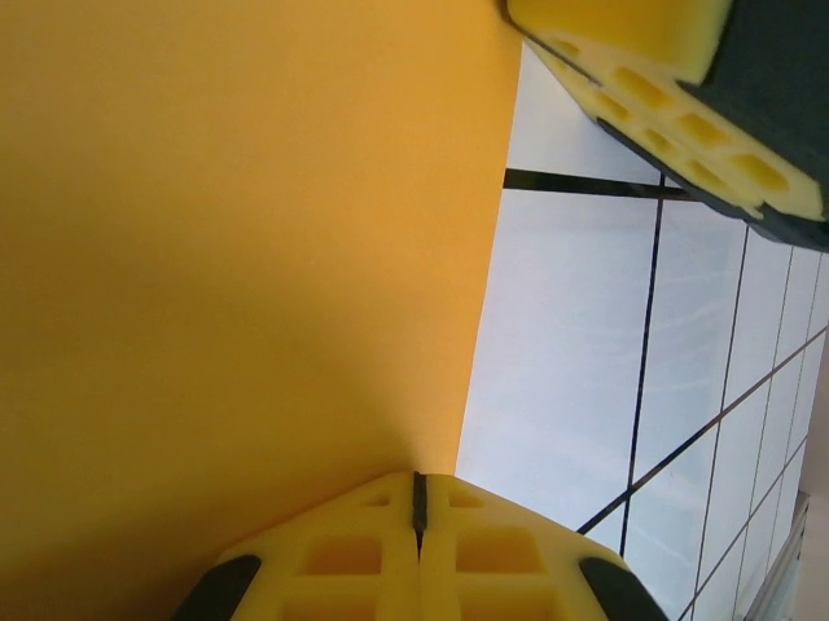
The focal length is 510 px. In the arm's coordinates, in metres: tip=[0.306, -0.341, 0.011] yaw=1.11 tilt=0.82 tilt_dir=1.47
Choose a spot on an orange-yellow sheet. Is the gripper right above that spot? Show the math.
Orange-yellow sheet: at (251, 188)
Spot straight below the gripper: (407, 493)
Error right in the picture ~ -0.028 m
Error up in the picture ~ 0.056 m
Picture right, in the arm's axes = (cos(yaw), sin(yaw)) = (cos(1.11), sin(1.11)) = (0.445, 0.896)
Picture up, in the arm's axes = (-sin(yaw), cos(yaw)) = (-0.896, 0.445)
Move = error right * picture right + error up * picture up = -0.028 * (0.445, 0.896) + 0.056 * (-0.896, 0.445) = (-0.063, 0.000) m
Target = tip + move = (0.306, -0.341) + (-0.063, 0.000) = (0.243, -0.341) m
Distance to move = sqrt((-0.063)**2 + 0.000**2) = 0.063 m
Lined up (within 0.02 m)? 0.063 >= 0.02, so no
